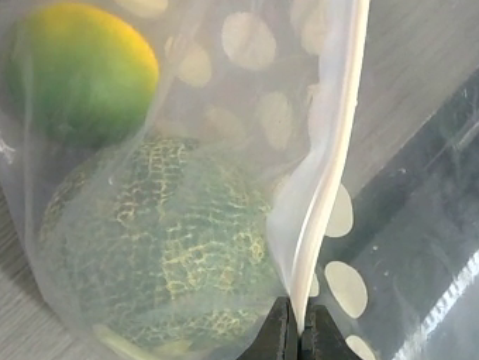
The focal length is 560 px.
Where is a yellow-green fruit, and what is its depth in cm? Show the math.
Location: (82, 71)
Opposite edges: (9, 51), (151, 98)
Size in the image = √((151 - 9)² + (98 - 51)²) = 150 px
Real size ≈ 7.5 cm
Depth = focal length · real size / size in the image = 560 · 7.5 / 150 = 28.0 cm
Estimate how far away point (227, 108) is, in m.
0.349
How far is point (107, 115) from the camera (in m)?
0.291
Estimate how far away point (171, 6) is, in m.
0.334
